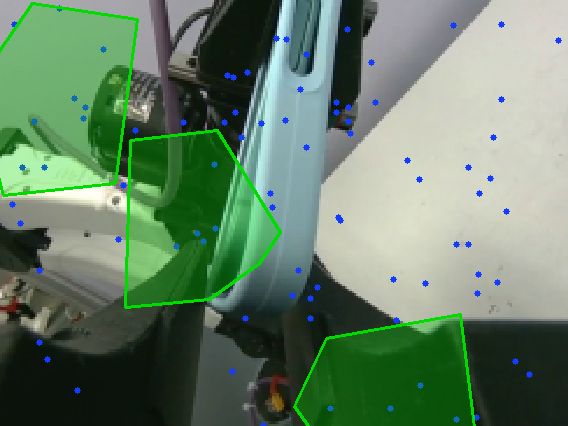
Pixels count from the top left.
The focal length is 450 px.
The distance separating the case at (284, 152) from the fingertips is 3 inches.
